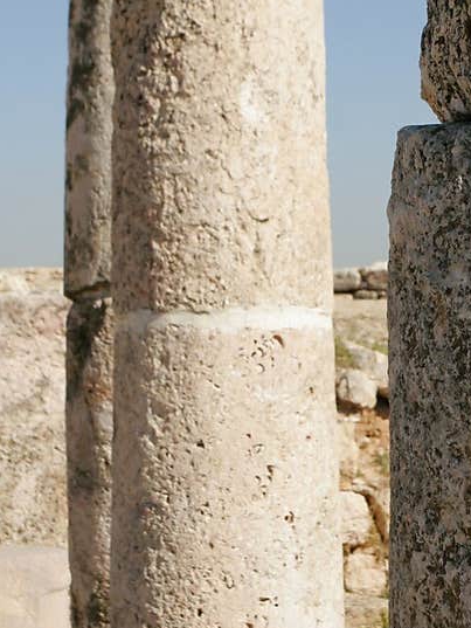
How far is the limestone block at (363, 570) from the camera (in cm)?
1326.6
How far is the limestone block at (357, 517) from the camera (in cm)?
1328.1
